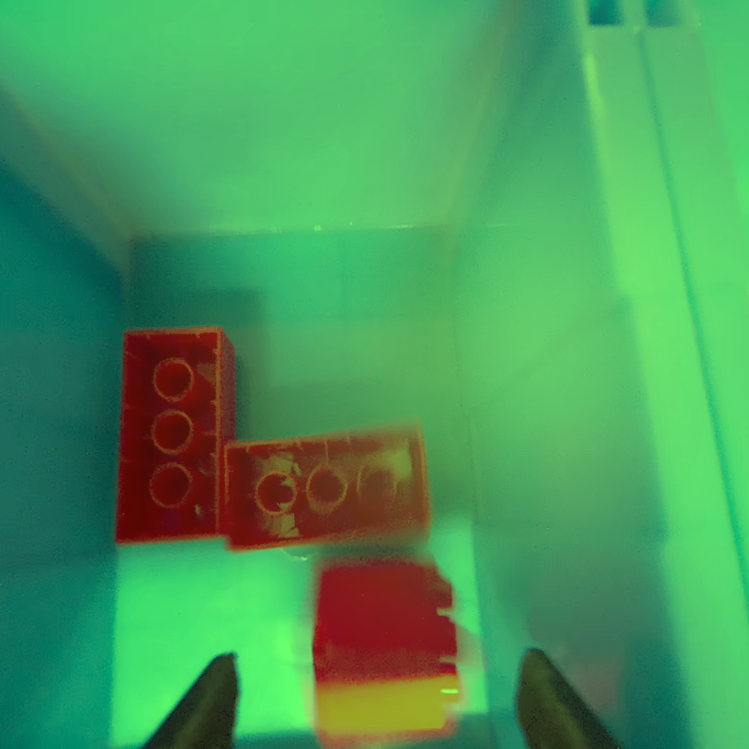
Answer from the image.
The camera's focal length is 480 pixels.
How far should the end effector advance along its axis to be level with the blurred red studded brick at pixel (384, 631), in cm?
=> Looking down the gripper's axis, the fingertips are behind the blurred red studded brick at pixel (384, 631) by 3 cm.
